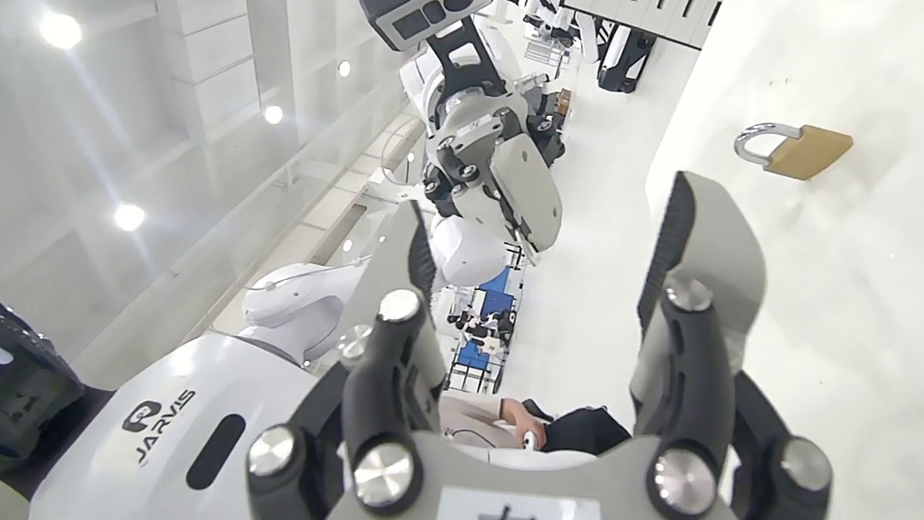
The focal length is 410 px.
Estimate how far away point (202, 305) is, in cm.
404.6
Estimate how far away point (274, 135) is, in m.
4.34
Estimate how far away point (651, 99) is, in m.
3.05
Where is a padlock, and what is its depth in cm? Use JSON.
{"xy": [810, 150], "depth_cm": 25.4}
